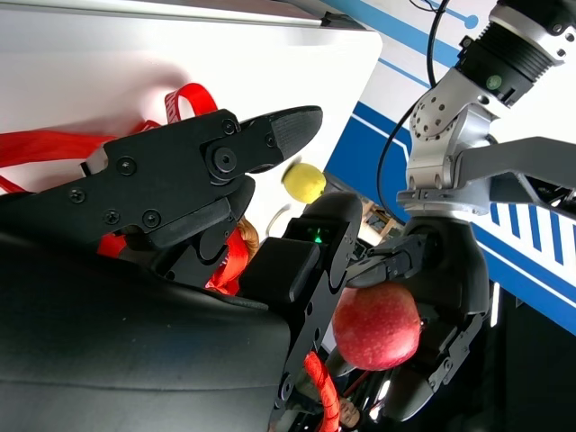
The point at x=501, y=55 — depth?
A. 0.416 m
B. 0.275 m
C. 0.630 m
B
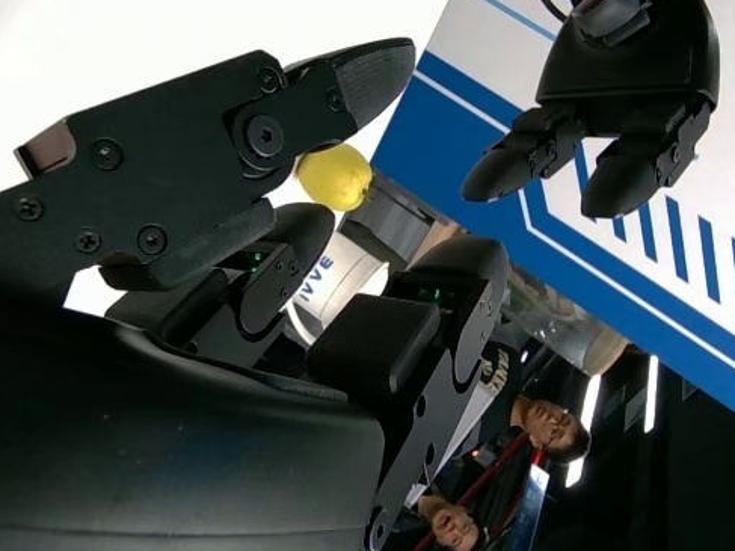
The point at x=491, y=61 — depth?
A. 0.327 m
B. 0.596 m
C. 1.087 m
C
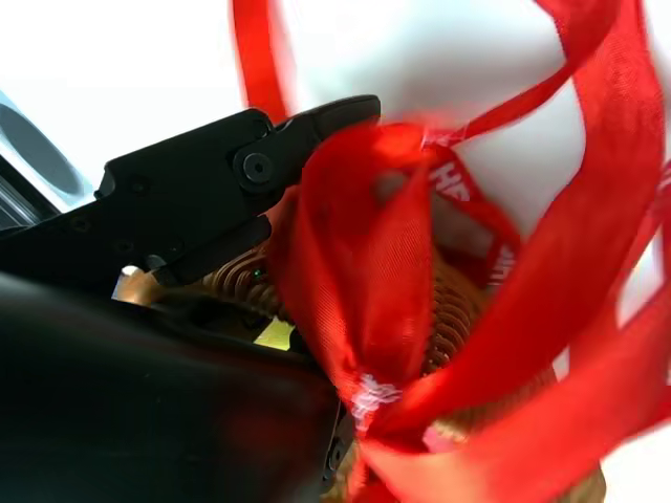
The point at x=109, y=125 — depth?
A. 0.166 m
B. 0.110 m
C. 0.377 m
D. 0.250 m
D
